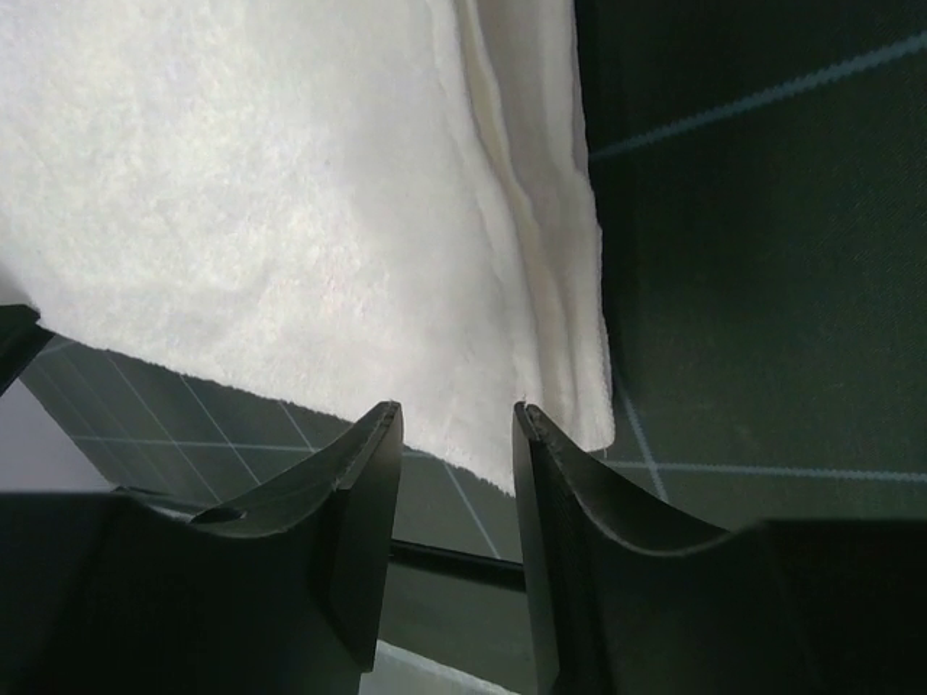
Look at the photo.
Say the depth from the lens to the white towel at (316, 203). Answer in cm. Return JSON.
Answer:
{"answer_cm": 18.4}
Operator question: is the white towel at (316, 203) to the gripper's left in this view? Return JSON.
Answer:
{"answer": true}
